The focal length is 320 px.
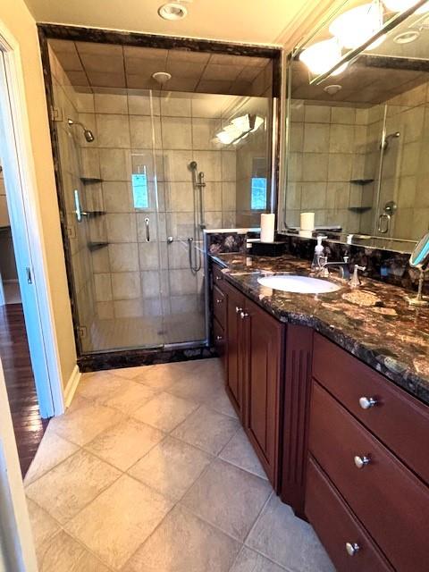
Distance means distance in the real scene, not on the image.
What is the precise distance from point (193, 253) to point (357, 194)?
6.39 feet

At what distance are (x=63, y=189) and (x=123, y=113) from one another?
132 cm

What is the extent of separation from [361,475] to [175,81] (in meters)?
3.06

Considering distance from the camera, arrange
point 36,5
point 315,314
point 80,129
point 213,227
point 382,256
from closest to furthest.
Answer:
point 315,314 → point 382,256 → point 36,5 → point 80,129 → point 213,227

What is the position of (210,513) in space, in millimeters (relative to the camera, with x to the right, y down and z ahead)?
(-17, 954, 1332)

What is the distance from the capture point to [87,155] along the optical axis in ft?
10.2

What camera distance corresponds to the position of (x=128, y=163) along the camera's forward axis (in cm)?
323

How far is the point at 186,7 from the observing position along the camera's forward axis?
1.82 meters

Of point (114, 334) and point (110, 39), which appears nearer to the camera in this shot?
point (110, 39)

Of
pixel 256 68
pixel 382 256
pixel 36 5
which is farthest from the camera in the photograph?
pixel 256 68

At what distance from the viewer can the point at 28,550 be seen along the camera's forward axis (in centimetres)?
73

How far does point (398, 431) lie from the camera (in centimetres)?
72

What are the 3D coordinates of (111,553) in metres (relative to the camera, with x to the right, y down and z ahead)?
(-0.38, 0.99, 1.18)

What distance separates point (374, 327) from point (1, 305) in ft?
15.7

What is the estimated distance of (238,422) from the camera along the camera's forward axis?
6.22 ft

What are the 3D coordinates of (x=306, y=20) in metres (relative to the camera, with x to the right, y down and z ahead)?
(0.56, -1.62, 1.93)

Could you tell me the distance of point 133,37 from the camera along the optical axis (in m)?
2.11

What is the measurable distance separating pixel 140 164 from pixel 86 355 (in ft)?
6.40

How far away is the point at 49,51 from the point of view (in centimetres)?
210

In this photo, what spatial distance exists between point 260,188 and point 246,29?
3.62ft

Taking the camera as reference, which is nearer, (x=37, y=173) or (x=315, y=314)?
(x=315, y=314)

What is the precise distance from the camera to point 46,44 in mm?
2035

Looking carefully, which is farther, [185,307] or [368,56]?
[185,307]
